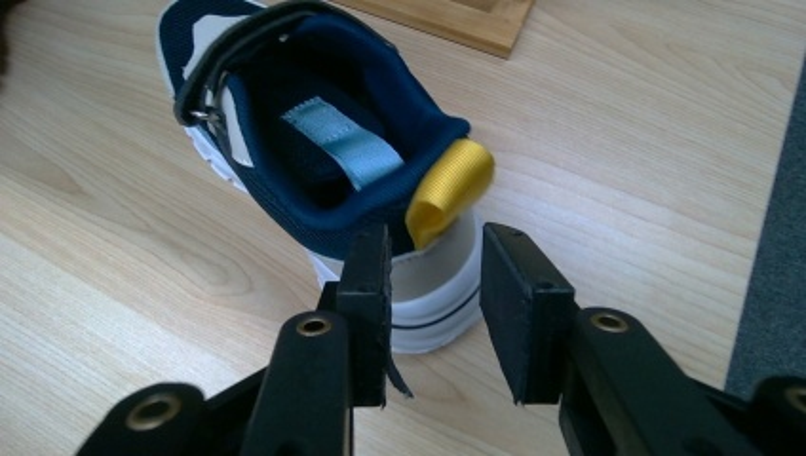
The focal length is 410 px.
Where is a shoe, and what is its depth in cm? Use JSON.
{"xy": [312, 118], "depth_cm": 17.4}
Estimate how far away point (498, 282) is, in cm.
9.1
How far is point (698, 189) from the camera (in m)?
0.21
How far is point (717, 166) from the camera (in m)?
0.22
